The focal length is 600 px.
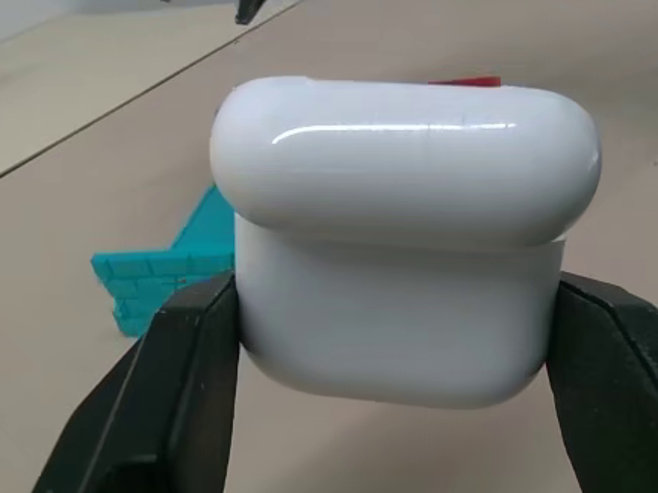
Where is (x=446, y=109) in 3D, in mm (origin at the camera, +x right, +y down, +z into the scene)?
(14, -17, 73)

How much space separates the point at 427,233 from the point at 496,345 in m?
0.023

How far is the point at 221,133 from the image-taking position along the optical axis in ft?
0.251

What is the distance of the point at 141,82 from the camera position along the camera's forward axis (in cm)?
49.0

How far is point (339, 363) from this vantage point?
0.295ft

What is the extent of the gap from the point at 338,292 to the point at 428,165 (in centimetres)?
2.5

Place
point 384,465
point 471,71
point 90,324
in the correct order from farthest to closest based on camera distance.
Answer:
point 471,71
point 90,324
point 384,465

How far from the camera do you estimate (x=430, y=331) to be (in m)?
0.086

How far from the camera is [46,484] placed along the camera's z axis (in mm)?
60

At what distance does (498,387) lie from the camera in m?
0.088

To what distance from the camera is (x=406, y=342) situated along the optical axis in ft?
0.286

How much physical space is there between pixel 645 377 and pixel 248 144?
5.4 centimetres

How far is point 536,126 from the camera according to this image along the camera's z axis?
70mm

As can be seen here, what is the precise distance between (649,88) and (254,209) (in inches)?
12.55

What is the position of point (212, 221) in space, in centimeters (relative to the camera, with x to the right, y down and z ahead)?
(-5.0, -1.1, 25.5)

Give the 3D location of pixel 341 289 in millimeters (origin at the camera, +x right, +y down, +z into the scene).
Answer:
(2, 6, 86)

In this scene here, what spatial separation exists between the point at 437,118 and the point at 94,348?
164 mm

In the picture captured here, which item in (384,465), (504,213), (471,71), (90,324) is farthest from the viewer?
(471,71)

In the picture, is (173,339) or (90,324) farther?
(90,324)

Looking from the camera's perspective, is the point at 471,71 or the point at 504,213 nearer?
the point at 504,213

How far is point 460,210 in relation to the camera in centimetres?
7.1

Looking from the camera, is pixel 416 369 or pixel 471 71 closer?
pixel 416 369
